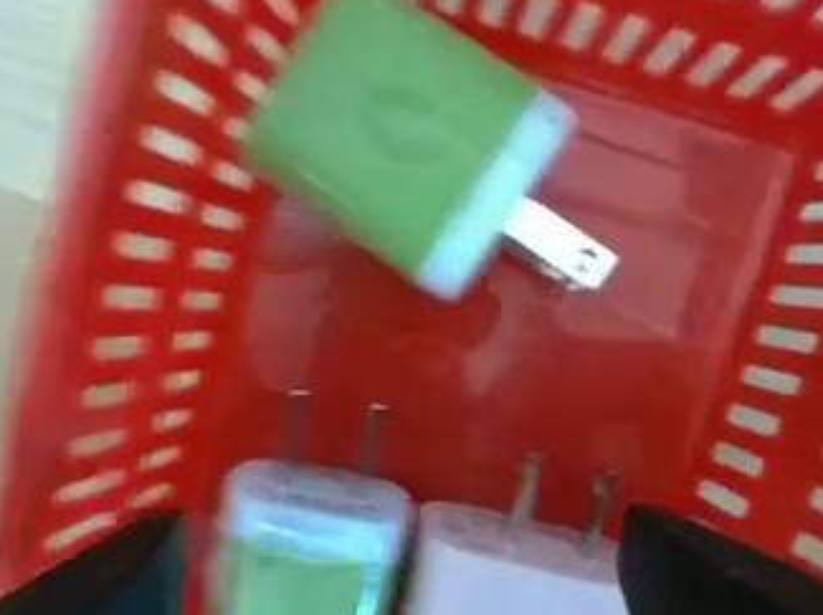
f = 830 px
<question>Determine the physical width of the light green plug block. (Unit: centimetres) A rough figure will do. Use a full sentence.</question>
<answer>The light green plug block is roughly 4 centimetres across.</answer>
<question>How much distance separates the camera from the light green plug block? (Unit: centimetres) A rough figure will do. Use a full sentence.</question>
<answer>Measured from the camera, the light green plug block is 11 centimetres away.</answer>
